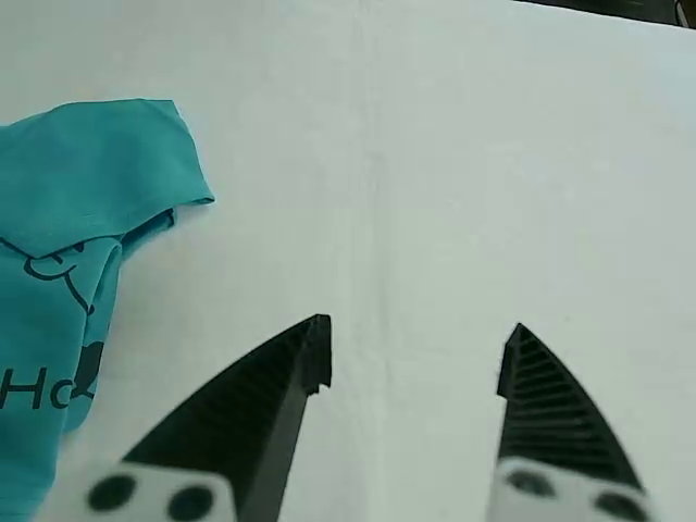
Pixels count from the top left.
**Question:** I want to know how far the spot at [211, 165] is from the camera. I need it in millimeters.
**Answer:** Close to 304 mm.

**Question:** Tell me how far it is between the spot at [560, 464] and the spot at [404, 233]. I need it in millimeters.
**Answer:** 236 mm

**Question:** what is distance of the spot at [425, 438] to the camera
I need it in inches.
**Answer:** 10.7 in from the camera.

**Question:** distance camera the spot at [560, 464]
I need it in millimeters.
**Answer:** The spot at [560, 464] sits about 81 mm away.

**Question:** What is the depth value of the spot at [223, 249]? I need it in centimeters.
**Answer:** Looks like 28.7 cm.

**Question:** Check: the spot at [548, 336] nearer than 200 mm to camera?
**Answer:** no

